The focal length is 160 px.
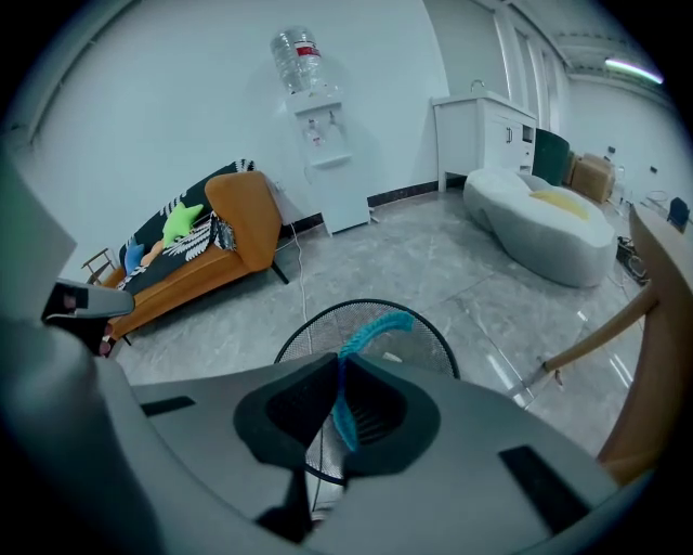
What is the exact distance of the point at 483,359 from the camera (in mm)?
326

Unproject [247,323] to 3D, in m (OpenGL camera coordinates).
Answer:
(-0.413, -0.210, -0.628)

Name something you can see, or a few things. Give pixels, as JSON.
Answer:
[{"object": "blue strip", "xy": [373, 326]}]

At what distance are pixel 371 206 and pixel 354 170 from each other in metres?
0.470

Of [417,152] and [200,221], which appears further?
[417,152]

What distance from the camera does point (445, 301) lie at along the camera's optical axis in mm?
491

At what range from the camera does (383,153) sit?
40.53 inches

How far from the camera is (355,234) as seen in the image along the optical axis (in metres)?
0.979

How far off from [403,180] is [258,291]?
52.13 inches

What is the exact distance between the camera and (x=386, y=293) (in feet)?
1.921

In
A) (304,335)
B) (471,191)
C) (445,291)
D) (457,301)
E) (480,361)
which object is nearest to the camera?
(304,335)

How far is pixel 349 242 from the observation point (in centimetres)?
93.0

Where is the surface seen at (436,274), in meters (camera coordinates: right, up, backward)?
(0.363, 0.000, -0.587)

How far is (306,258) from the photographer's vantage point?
0.902 meters

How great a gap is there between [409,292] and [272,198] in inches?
40.04

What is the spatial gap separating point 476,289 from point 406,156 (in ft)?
3.741

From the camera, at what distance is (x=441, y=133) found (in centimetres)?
93.6

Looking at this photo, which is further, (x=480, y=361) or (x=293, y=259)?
(x=293, y=259)
